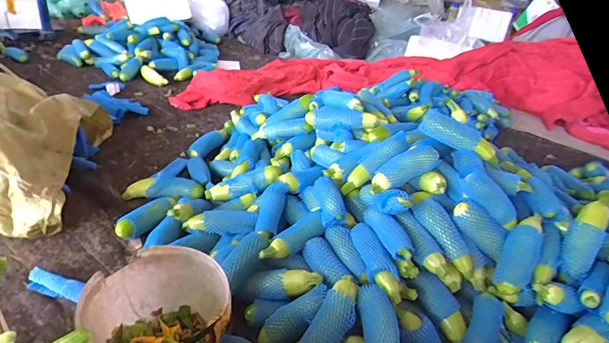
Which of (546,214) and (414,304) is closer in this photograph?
(414,304)

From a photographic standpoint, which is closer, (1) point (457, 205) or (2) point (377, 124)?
(1) point (457, 205)

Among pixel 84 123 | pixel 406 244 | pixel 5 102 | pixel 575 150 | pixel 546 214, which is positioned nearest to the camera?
pixel 406 244

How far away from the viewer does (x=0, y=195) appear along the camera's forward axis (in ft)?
3.392

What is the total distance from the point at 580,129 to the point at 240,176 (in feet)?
7.093

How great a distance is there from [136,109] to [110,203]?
70.1cm

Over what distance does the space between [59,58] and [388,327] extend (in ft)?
7.856

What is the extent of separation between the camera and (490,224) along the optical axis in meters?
0.957

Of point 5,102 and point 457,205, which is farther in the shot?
point 5,102

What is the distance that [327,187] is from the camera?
1.083 m

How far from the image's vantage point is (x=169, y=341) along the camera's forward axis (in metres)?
0.767

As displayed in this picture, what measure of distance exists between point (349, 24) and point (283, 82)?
32.82 inches

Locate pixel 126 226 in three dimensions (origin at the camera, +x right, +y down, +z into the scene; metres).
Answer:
(-0.497, 0.153, 1.096)

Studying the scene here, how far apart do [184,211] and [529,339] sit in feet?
3.023

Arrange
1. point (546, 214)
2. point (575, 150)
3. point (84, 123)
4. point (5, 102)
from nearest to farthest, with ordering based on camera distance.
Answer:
point (546, 214) < point (5, 102) < point (84, 123) < point (575, 150)

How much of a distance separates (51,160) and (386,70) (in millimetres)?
1992

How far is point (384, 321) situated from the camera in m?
0.786

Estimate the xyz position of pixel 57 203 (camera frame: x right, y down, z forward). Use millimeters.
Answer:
(-673, 88, 1072)

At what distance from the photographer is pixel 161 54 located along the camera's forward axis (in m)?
2.481

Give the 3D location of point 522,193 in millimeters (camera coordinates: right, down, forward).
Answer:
(579, 59, 1046)

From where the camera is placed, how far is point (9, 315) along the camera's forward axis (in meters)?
0.905

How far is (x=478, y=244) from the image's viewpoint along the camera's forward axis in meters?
0.956

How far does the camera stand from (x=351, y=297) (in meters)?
0.839
